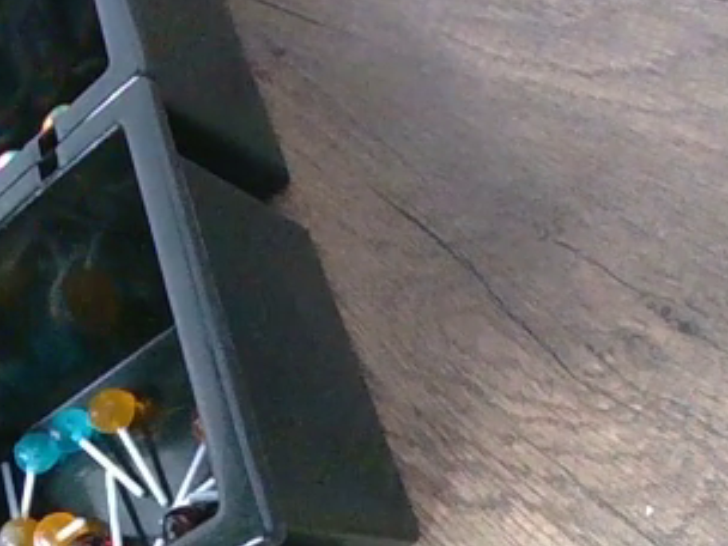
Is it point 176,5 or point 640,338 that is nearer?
point 640,338

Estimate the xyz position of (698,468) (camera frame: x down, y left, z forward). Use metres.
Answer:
(0.043, -0.073, 0.205)

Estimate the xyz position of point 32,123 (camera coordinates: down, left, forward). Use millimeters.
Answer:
(-61, 135, 376)

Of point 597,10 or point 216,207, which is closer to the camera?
point 216,207

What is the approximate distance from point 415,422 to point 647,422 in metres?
0.062

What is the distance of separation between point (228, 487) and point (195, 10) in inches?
7.16

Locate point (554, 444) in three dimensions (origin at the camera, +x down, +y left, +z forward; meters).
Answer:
(0.041, -0.046, 0.225)

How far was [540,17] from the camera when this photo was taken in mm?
265

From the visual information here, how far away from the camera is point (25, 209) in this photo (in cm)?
23.8

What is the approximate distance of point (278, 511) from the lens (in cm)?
17.0

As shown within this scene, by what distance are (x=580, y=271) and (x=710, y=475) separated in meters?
0.058

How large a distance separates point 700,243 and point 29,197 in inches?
6.52

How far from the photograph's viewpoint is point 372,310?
0.266m

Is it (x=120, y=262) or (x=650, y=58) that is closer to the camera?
(x=650, y=58)

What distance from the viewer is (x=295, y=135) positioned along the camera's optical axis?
0.999ft

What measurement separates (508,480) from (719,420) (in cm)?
5.2

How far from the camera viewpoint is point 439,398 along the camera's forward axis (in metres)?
0.246

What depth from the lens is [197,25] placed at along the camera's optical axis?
29.7 centimetres

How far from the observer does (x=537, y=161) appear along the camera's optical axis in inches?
9.90

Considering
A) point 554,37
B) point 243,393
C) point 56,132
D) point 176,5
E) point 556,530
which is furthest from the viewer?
point 176,5

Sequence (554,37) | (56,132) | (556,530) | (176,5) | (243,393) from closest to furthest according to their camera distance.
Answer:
(243,393) < (556,530) < (56,132) < (554,37) < (176,5)

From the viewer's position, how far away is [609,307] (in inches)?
8.97

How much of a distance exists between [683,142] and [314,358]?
0.105 meters
